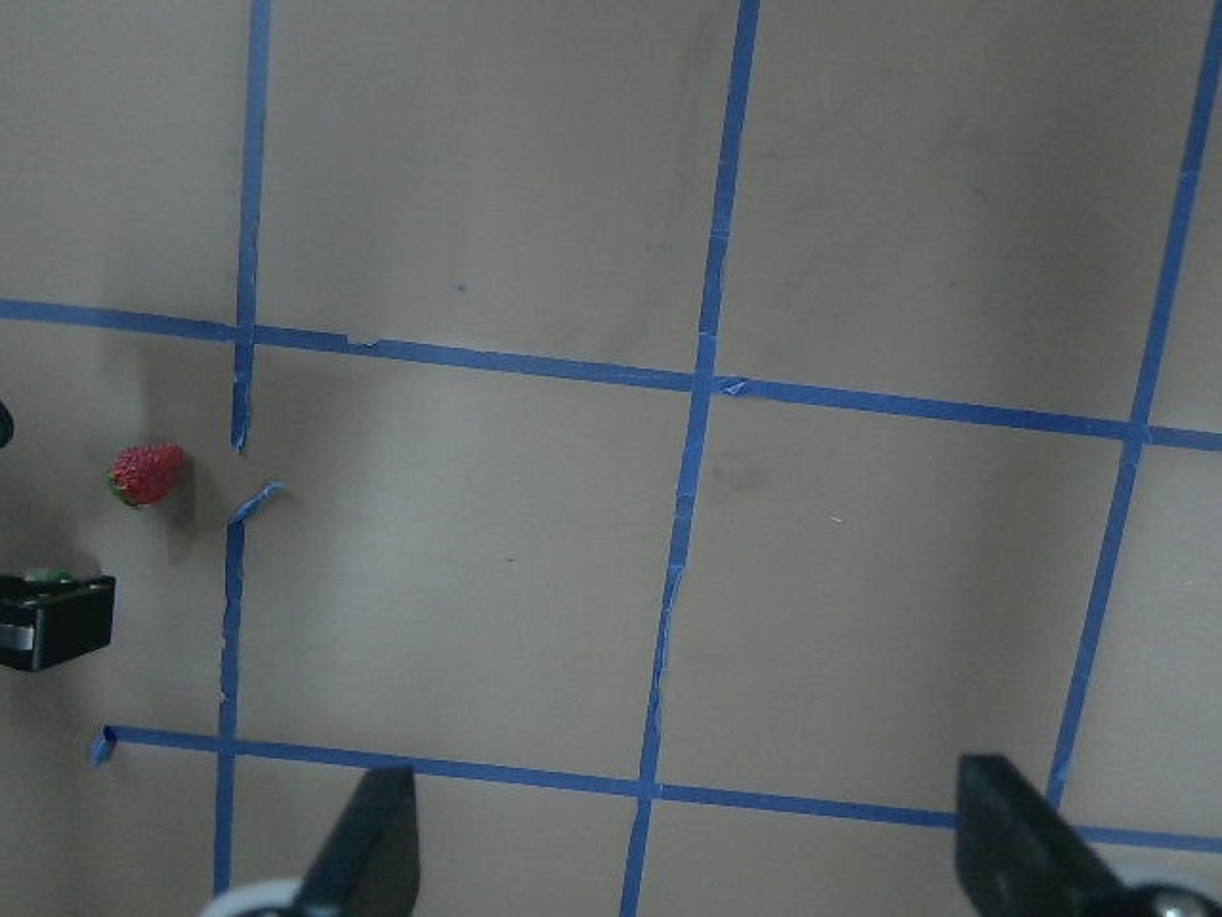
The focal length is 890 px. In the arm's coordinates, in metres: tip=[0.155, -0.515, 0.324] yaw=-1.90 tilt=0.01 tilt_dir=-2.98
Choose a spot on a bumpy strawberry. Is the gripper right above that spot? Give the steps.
Bumpy strawberry: at (142, 476)
Spot straight below the gripper: (638, 498)
Gap right in the picture ~ -0.256 m
Gap up in the picture ~ 0.022 m
Picture right, in the arm's axes = (cos(yaw), sin(yaw)) = (cos(-1.90), sin(-1.90)) = (-0.323, -0.946)
Picture up, in the arm's axes = (-sin(yaw), cos(yaw)) = (0.946, -0.323)
Move = gap right * picture right + gap up * picture up = -0.256 * (-0.323, -0.946) + 0.022 * (0.946, -0.323) = (0.103, 0.235) m
Goal = tip + move = (0.155, -0.515) + (0.103, 0.235) = (0.258, -0.280) m
Distance to move = sqrt(0.103**2 + 0.235**2) = 0.257 m
Lined up (within 0.02 m)? 0.257 >= 0.02, so no
